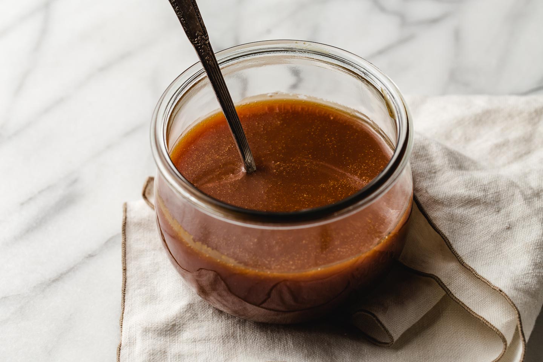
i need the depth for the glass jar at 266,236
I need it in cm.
33.7 centimetres.
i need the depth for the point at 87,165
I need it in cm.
47.1 centimetres.
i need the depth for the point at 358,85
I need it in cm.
39.2 centimetres.
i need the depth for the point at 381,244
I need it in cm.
35.2 centimetres.
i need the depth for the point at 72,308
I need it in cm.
41.0 centimetres.
